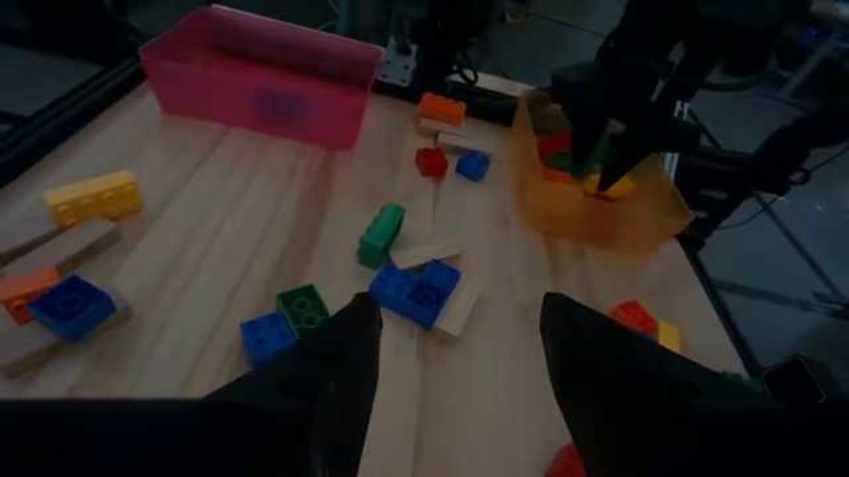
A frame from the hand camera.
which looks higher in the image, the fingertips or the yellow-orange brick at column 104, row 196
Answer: The yellow-orange brick at column 104, row 196.
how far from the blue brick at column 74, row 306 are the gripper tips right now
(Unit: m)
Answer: 0.295 m.
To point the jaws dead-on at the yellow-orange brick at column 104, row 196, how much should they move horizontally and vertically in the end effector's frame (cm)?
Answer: Left: 28.7 cm and down: 3.2 cm.
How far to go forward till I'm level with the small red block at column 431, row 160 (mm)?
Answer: 438 mm.
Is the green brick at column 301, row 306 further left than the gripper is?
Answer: Yes.
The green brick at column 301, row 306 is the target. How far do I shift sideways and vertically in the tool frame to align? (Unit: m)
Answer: Left: 0.112 m and down: 0.111 m.
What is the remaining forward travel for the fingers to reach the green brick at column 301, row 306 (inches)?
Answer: 8.2 in.
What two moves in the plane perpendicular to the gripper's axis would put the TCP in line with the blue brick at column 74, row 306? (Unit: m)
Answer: Left: 0.241 m and down: 0.079 m.
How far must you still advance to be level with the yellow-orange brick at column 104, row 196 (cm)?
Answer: 25.7 cm.
